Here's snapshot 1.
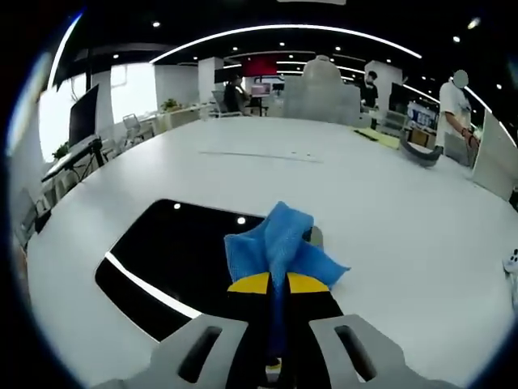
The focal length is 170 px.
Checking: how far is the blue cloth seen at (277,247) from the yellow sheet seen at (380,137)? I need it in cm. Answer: 75.8
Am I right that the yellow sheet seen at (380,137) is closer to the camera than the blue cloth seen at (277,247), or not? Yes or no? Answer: no
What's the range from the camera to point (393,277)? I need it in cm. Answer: 12.2
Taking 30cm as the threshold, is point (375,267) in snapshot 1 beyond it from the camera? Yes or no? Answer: no
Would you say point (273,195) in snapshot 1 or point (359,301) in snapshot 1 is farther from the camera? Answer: point (273,195) in snapshot 1
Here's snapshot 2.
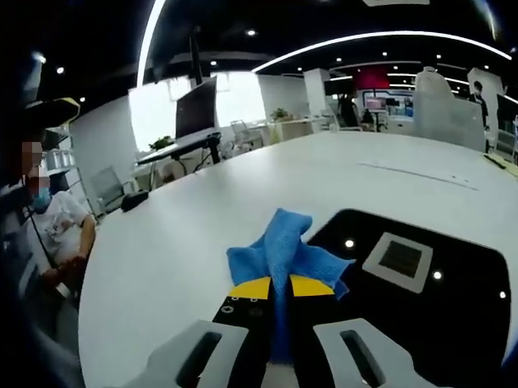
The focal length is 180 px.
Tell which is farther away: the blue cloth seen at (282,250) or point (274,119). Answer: point (274,119)
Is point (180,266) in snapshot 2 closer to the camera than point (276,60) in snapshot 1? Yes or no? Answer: yes
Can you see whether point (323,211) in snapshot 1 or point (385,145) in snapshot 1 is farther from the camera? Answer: point (385,145) in snapshot 1
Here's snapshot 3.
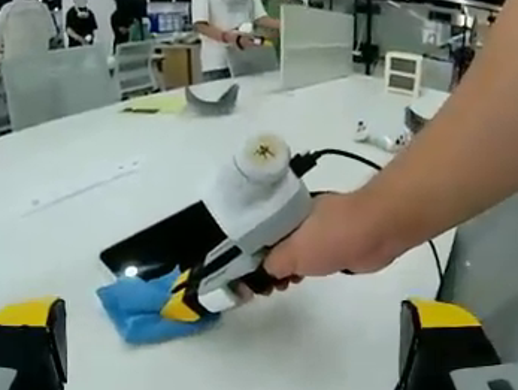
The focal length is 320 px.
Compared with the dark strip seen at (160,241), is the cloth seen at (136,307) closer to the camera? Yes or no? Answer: yes
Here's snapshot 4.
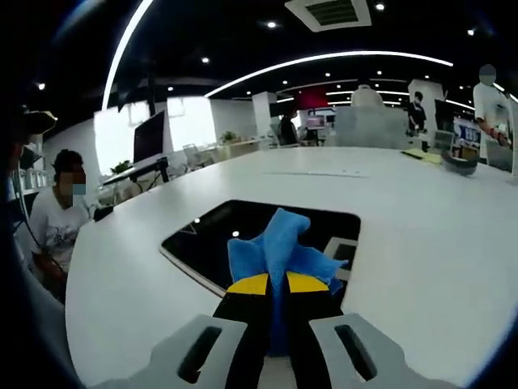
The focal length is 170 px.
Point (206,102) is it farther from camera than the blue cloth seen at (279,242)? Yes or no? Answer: yes
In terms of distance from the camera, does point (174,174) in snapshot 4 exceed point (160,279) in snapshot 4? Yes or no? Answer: yes
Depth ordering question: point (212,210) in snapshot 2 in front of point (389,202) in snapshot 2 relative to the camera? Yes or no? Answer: no
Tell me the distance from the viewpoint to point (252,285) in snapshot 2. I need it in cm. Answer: 9.3
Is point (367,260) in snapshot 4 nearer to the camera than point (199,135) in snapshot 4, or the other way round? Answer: point (367,260) in snapshot 4
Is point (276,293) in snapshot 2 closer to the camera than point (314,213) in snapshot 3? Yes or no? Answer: yes
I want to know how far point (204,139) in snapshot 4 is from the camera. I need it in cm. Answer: 492.1
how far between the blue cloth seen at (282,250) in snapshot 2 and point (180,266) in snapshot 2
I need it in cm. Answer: 12.3
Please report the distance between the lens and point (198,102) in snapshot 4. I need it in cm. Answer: 452.4
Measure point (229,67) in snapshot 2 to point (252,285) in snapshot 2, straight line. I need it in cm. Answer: 572.6
